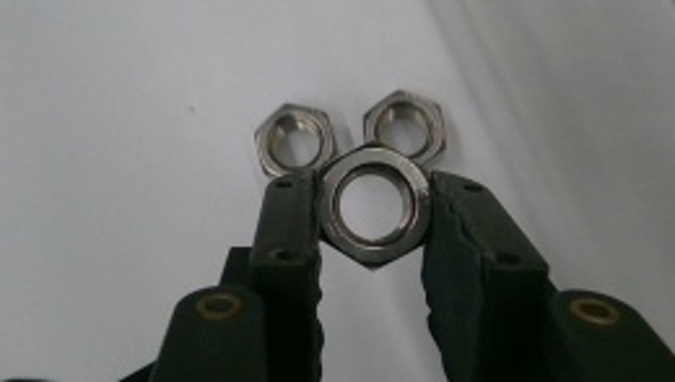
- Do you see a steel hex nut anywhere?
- yes
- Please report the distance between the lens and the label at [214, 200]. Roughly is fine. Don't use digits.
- not visible
